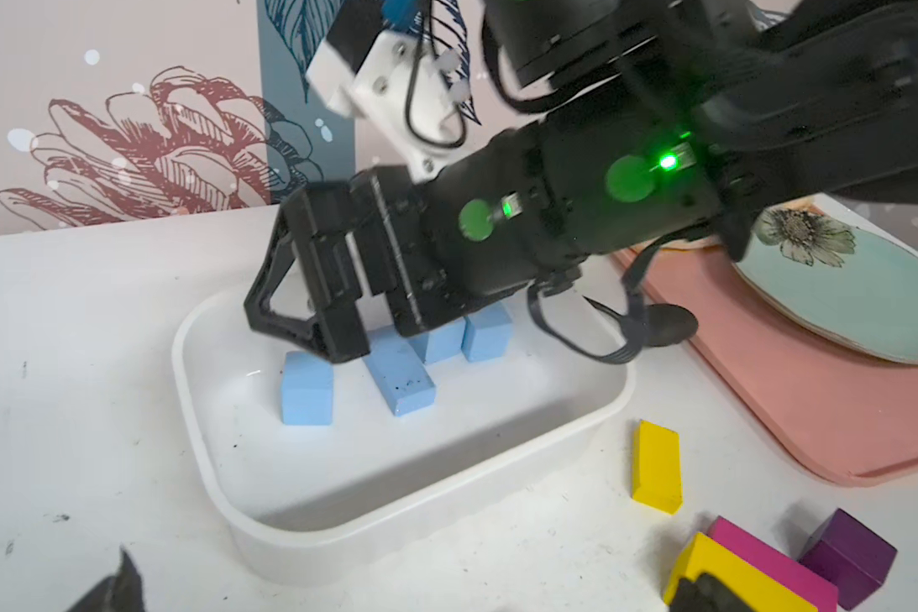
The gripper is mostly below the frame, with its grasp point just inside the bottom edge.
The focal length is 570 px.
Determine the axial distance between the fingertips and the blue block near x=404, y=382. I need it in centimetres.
Approximately 23.2 centimeters
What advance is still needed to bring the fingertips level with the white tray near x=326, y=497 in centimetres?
Approximately 16.6 centimeters
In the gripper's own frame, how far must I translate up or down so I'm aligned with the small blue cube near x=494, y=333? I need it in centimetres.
Down 12.1 centimeters
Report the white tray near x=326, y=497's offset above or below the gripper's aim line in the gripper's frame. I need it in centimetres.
Down 15.5 centimeters
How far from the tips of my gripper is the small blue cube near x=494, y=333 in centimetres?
Approximately 30.4 centimeters
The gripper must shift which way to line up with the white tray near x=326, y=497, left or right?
Left
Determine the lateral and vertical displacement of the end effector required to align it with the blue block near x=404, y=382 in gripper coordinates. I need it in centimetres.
Right 0.1 centimeters, then down 13.0 centimeters
